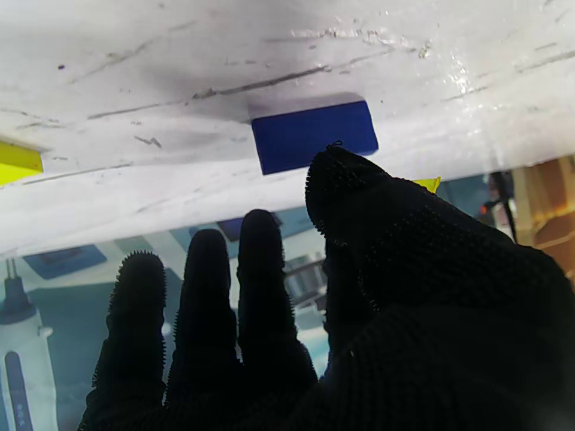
Operator: What's the depth to the point at (420, 271) (mm)? Leave out the unit.
Robot: 51
Operator: Is the point at (442, 94) more in the foreground than the point at (333, 160)? Yes or no?
Robot: no
Operator: Find the depth of the point at (53, 60). Measure in mm. Leave out the unit.
Robot: 62
